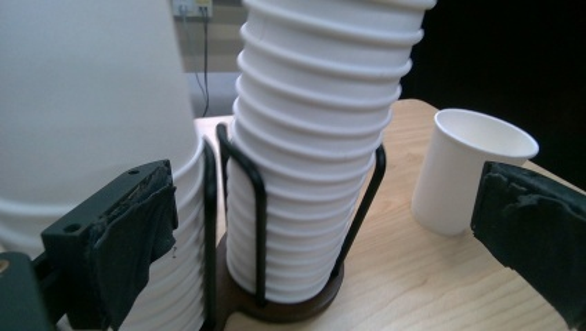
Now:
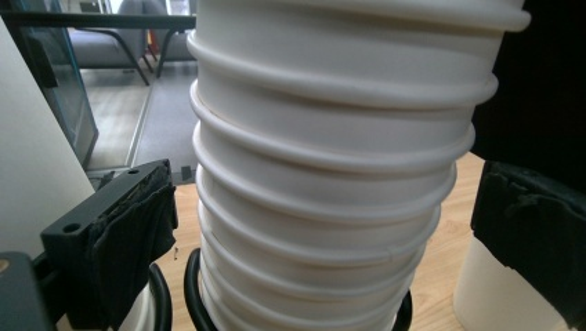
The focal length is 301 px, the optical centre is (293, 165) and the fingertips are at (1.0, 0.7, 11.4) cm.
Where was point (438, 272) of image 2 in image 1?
[400, 187]
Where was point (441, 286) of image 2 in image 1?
[401, 196]
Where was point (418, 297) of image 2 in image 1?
[383, 203]
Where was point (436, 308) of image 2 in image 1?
[397, 210]
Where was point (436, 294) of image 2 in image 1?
[397, 201]
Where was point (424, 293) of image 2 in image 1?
[388, 200]
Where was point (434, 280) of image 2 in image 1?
[396, 193]
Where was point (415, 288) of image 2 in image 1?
[381, 198]
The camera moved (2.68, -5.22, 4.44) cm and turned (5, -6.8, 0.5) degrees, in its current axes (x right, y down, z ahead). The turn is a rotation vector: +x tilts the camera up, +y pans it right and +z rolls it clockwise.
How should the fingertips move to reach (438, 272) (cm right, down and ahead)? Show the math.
Match in image 1: (400, 187)
Lens distortion: small
Corrected for the turn = (400, 187) rotated by (-5, 6.8, -0.5) degrees = (444, 214)
Disparity in y = 214 - 272 = -58 px
Pixels from centre = 214 - 165 = 49 px
Depth = (focal length * move down - pixels from centre * move ahead) / disparity = (301 * (-5.22) - 49 * 4.44) / (-58) = (-1571.22 - 217.56) / (-58) = -1788.78 / (-58) = 30.8 cm
Right of the camera ≈ 15.1 cm
Down from the camera ≈ 11.1 cm
Offset = (right, down, depth) - fingertips = (15.1, 11.1, 30.8) - (1.0, 0.7, 11.4) = (14.1, 10.4, 19.4) cm
Would the fingertips close on that exact spot? no
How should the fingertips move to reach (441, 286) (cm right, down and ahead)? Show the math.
Match in image 1: (401, 196)
Lens distortion: small
Corrected for the turn = (401, 196) rotated by (-5, 6.8, -0.5) degrees = (446, 224)
Disparity in y = 224 - 286 = -62 px
Pixels from centre = 224 - 165 = 59 px
Depth = (focal length * move down - pixels from centre * move ahead) / disparity = (301 * (-5.22) - 59 * 4.44) / (-62) = (-1571.22 - 261.96) / (-62) = -1833.18 / (-62) = 29.6 cm
Right of the camera ≈ 14.7 cm
Down from the camera ≈ 12.0 cm
Offset = (right, down, depth) - fingertips = (14.7, 12.0, 29.6) - (1.0, 0.7, 11.4) = (13.7, 11.3, 18.2) cm
Would the fingertips close on that exact spot? no
